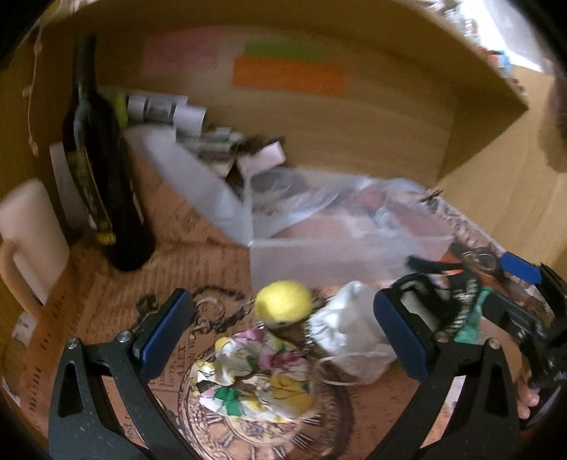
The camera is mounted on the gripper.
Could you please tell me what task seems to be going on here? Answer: Possibly sorting items into a bin
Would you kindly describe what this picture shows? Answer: A gripper with dark fingers is over a patterned cloth holding a yellow ball, crumpled fabric pieces and a pale open bin, with a dark bottle and a mug off to the left.
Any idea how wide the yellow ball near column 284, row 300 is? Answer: Looks like 1.9 in.
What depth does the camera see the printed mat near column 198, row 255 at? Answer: It's roughly 9.9 in from the lens.
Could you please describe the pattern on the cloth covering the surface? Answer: It has a floral pattern with dark, curling designs on a brownish background.
